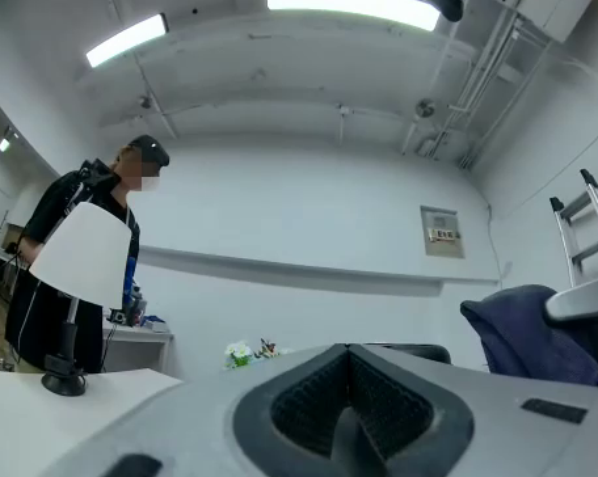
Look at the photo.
- Point (x=458, y=212) is it farther from camera than point (x=525, y=313)?
- Yep
- Distance of point (x=472, y=165) from the lens? Reply in plain English.
- 1.97 m or so.
- Tell me if point (x=369, y=186) is nearer to the camera than 1 m.
- Nope
- Relative to the camera, is point (x=399, y=72) nearer than point (x=501, y=315)?
- Nope
- Depth estimate for point (x=359, y=127), please. Reply in plain English.
- Maybe 2.14 m.
